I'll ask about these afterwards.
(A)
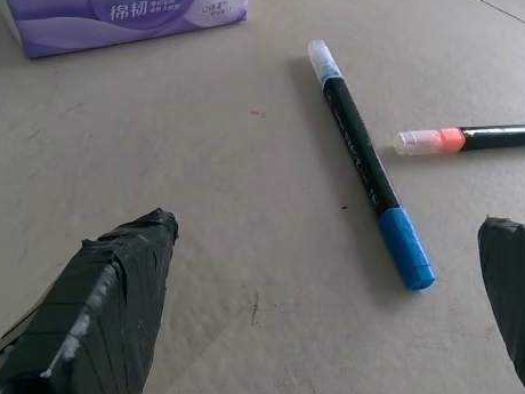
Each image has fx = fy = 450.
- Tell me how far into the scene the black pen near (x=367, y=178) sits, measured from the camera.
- 18.2 cm.
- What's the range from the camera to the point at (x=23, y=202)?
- 15.5 cm.
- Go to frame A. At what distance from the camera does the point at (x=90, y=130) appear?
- 17.8 cm.
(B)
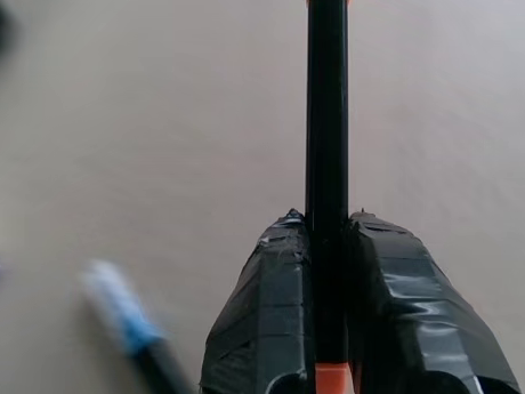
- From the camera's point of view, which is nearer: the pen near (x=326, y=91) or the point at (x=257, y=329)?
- The point at (x=257, y=329).
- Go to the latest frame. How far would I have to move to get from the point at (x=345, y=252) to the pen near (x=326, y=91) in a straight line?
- 3.3 cm.
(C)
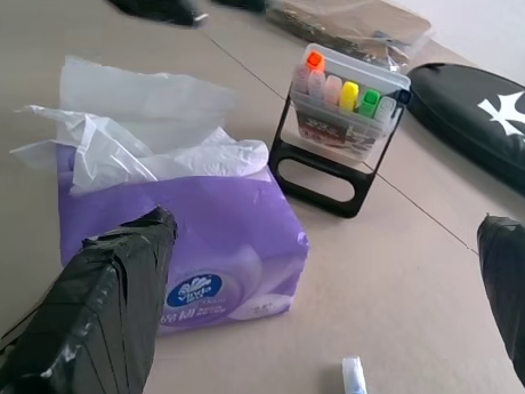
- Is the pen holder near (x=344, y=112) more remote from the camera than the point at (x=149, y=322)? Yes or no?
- Yes.
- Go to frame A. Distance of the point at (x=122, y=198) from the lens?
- 16.1 cm.
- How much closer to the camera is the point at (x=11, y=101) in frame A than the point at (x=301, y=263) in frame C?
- 4.0 cm.
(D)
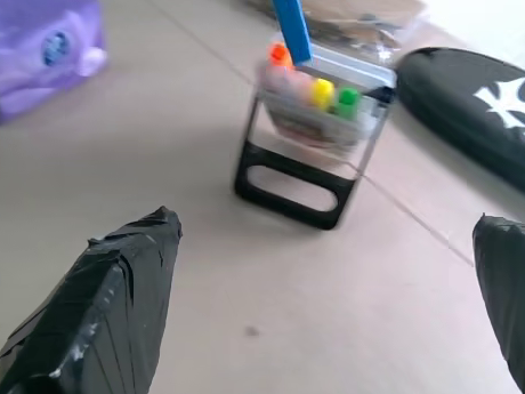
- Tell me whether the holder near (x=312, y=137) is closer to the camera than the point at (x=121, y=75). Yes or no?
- Yes.
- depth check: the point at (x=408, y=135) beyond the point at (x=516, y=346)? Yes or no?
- Yes.
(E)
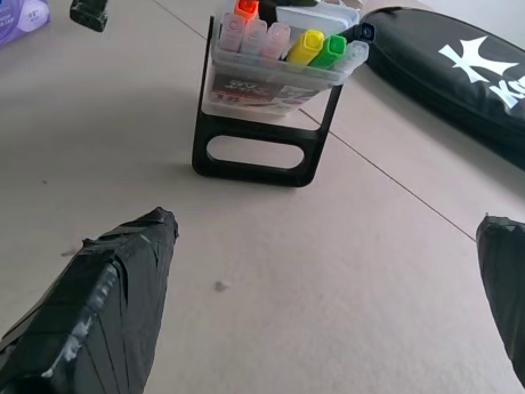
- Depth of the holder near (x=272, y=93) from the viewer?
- 24.4 cm.
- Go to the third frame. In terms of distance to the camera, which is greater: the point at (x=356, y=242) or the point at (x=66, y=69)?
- The point at (x=356, y=242).
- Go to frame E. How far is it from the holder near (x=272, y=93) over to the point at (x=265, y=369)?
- 14.0 cm.
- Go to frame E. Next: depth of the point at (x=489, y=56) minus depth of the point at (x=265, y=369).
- 21.2 cm.
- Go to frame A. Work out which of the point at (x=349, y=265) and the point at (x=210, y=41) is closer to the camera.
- The point at (x=349, y=265).
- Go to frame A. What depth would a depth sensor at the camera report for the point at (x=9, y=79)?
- 18.9 cm.
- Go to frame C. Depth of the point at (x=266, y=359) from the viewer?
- 22.7 cm.
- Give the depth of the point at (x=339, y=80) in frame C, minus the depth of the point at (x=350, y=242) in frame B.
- 18.6 cm.
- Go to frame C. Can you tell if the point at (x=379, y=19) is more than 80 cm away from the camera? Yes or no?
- No.
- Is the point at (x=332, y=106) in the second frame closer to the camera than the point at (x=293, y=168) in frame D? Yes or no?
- Yes.
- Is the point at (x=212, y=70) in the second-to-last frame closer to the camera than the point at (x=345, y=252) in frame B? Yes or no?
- No.
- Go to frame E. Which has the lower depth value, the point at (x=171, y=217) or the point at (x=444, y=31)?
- The point at (x=171, y=217).
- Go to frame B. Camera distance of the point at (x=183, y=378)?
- 13.2 cm.
